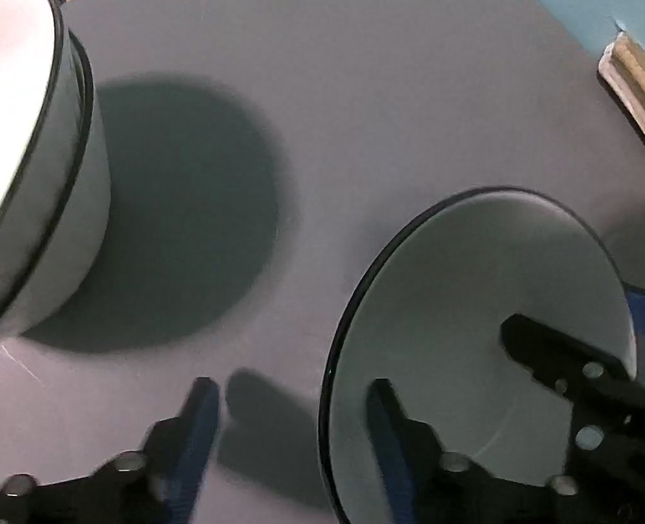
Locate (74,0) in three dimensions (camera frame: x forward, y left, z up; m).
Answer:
(0.128, 0.115, 0.130)

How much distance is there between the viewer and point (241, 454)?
110 millimetres

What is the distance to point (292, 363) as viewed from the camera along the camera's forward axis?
0.118 metres

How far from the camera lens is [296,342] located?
11.9 centimetres

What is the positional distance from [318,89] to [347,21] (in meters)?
0.042

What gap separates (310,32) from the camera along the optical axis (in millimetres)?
141

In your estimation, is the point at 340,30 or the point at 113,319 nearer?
the point at 113,319

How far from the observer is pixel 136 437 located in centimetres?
10.5

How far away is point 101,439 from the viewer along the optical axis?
0.102 metres

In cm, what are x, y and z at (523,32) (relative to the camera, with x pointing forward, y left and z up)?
(16.8, -11.3, 12.7)

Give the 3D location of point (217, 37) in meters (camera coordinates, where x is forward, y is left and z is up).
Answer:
(0.134, 0.040, 0.091)

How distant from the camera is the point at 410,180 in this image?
0.446 feet

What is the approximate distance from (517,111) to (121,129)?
0.542 ft

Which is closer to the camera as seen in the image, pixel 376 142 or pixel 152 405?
pixel 152 405

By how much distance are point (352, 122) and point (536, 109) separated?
96mm

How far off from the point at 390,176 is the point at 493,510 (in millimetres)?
109

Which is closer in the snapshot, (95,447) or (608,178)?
(95,447)

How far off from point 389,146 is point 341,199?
2.9 cm

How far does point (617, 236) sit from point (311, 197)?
6.10 inches

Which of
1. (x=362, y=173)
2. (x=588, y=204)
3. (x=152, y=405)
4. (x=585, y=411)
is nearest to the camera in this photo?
(x=585, y=411)

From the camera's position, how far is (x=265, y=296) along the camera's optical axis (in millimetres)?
120

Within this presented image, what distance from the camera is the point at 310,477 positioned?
0.112 m

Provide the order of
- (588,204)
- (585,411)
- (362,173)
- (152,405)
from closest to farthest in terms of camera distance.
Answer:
(585,411) → (152,405) → (362,173) → (588,204)
